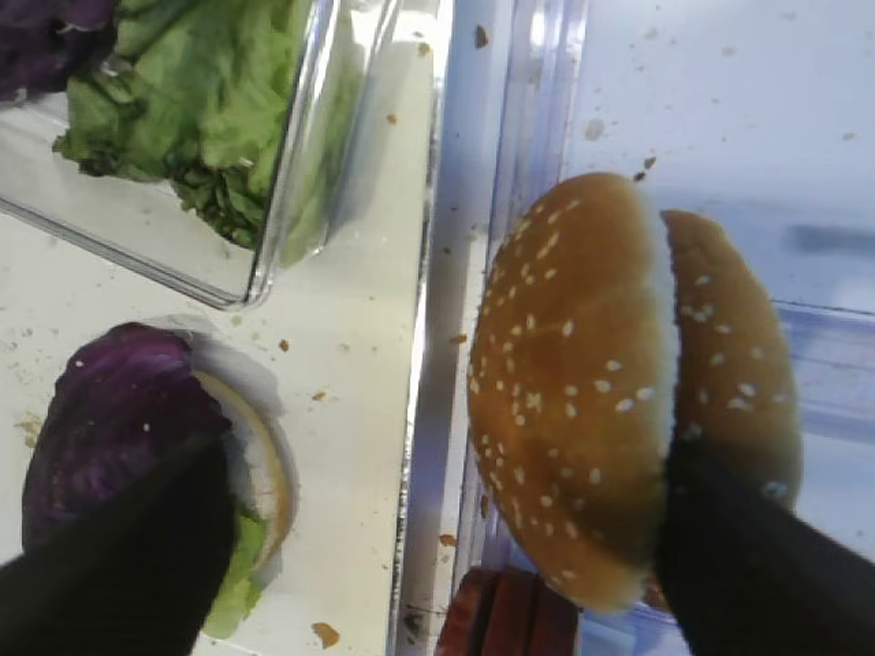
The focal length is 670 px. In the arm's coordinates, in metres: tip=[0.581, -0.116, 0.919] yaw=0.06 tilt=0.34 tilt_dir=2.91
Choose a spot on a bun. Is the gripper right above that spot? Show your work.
Bun: pixel (572, 372)
Spot straight below the gripper: (480, 426)
Offset right in the image ≈ 0.020 m
Offset up in the image ≈ 0.020 m
Image right, in the arm's axes = (cos(yaw), sin(yaw)) = (cos(0.06), sin(0.06)) = (0.998, 0.060)
Image up, in the arm's axes = (-sin(yaw), cos(yaw)) = (-0.060, 0.998)
Move = offset right × image right + offset up × image up = 0.020 × (0.998, 0.060) + 0.020 × (-0.060, 0.998) = (0.019, 0.021) m
Goal = tip + move = (0.581, -0.116) + (0.019, 0.021) = (0.600, -0.095) m
Length of the move = √(0.019² + 0.021²) = 0.028 m
Lined up (within 0.02 m)? 0.028 ≥ 0.02, so no
